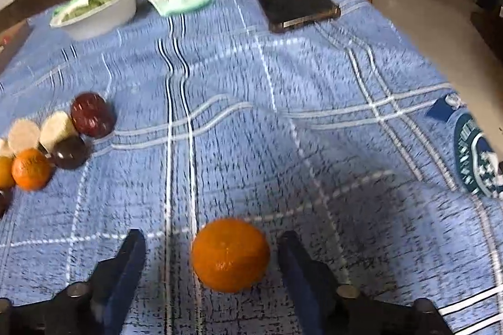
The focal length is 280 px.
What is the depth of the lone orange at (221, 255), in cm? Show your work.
True span ≈ 3.4 cm
Endpoints: (190, 255), (270, 255)
Apparent span = 270 - 190 = 80 px
Depth = focal length · true span / apparent span = 280 · 3.4 / 80 = 11.9 cm
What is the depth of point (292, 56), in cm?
20.1
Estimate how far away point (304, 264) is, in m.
0.088
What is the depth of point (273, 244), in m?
0.133
